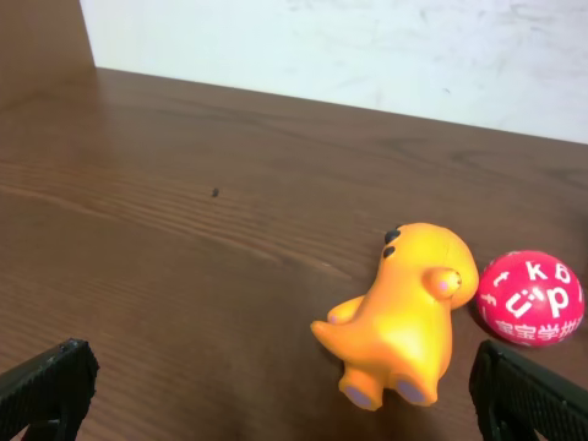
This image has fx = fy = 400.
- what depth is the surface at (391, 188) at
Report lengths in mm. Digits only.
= 435
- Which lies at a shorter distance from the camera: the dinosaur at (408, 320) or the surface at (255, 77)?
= dinosaur at (408, 320)
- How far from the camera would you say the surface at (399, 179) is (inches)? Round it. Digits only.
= 18
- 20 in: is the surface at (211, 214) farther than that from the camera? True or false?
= False.
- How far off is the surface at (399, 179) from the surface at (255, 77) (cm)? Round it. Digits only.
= 30
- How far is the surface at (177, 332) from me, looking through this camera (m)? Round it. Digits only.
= 0.27
